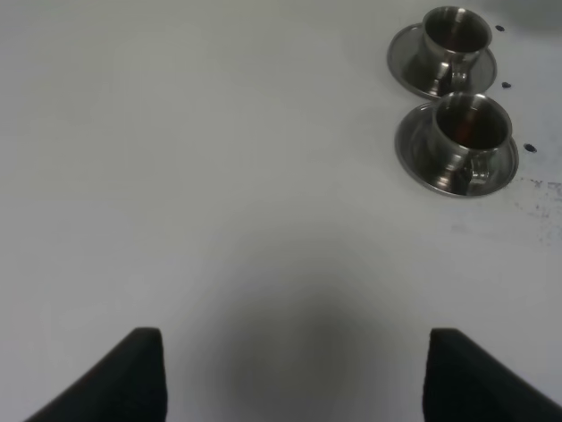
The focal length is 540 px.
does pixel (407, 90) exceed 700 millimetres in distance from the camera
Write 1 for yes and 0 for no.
0
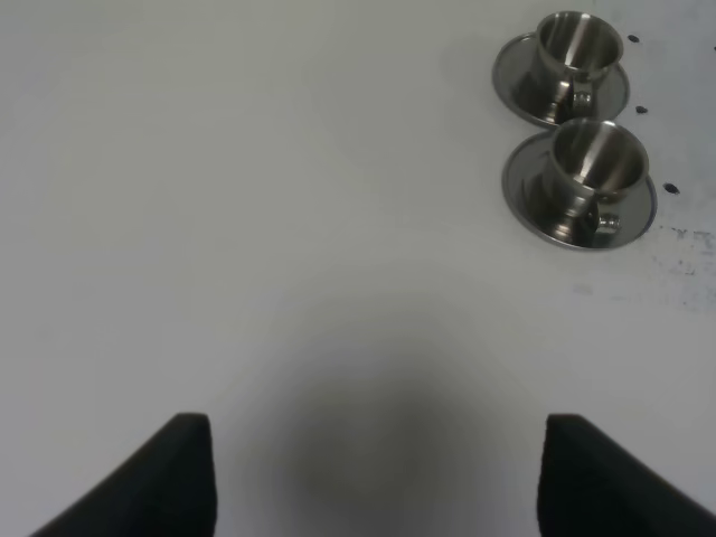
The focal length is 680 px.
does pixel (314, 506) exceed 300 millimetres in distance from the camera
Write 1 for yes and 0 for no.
1
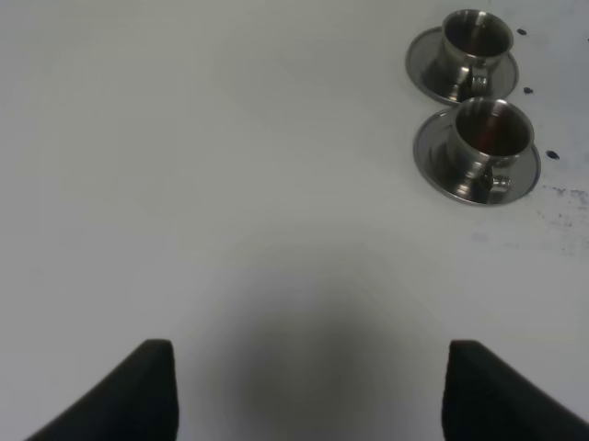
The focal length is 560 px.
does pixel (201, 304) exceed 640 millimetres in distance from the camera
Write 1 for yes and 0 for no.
0
